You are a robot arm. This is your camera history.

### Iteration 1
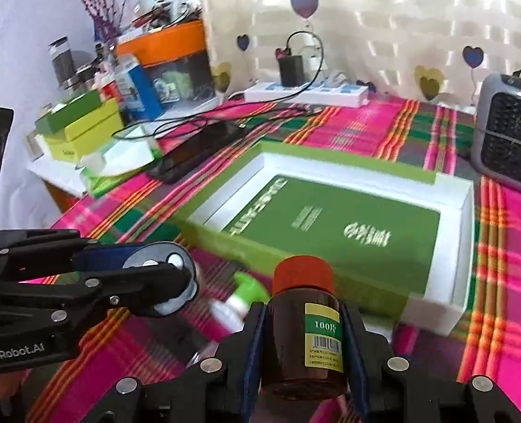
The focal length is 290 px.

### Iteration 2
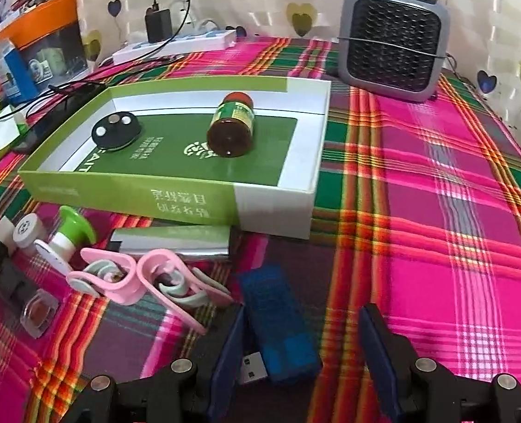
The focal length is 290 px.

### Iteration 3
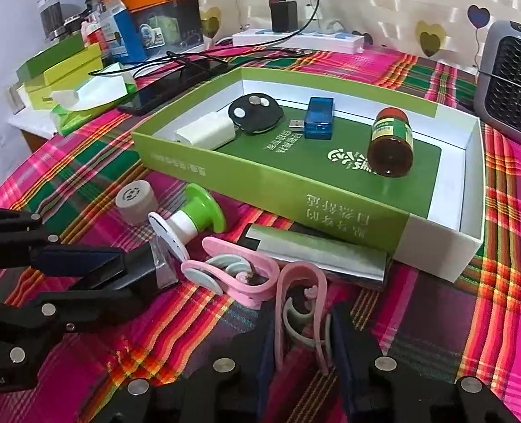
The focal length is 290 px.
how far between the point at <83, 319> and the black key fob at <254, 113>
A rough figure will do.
approximately 20 cm
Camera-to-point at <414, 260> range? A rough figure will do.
approximately 13 cm
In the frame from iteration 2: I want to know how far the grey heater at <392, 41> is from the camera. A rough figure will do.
approximately 24 cm
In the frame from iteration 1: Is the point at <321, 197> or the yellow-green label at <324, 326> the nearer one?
the yellow-green label at <324, 326>
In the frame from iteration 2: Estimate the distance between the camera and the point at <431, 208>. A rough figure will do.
approximately 16 cm
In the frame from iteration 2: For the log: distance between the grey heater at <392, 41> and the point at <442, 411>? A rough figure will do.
approximately 31 cm
